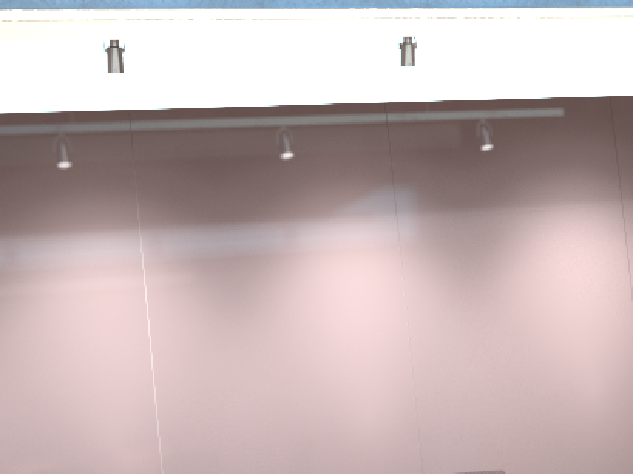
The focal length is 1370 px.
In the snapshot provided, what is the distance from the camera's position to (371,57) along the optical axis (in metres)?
8.79

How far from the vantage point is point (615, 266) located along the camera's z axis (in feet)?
28.6

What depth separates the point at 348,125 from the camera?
27.4 ft

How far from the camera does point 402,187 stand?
8.38 m

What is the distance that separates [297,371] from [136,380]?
0.94 metres

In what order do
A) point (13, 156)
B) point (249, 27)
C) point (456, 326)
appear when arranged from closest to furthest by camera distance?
1. point (249, 27)
2. point (13, 156)
3. point (456, 326)

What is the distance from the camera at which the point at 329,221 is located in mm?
8226

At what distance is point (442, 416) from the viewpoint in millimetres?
8252

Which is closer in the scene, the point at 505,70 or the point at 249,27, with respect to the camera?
the point at 249,27

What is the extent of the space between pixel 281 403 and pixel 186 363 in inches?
23.9

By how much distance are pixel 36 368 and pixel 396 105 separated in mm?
2663

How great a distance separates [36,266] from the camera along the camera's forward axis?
7.72 metres

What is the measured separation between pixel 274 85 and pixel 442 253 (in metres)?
1.48

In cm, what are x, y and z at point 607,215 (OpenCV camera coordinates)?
(188, -14, 874)

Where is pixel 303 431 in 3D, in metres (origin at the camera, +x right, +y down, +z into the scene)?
(-0.08, 1.14, 8.00)

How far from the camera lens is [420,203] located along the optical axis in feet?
27.5

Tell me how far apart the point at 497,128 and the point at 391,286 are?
124 centimetres

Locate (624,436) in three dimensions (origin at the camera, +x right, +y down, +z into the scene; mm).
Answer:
(1963, 1268, 8570)

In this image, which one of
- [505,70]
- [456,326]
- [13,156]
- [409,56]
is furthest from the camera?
[505,70]

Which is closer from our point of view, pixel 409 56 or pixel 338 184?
pixel 409 56

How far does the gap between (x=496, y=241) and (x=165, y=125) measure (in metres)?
2.15

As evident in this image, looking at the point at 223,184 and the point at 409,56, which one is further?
the point at 223,184

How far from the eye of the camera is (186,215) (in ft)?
26.2
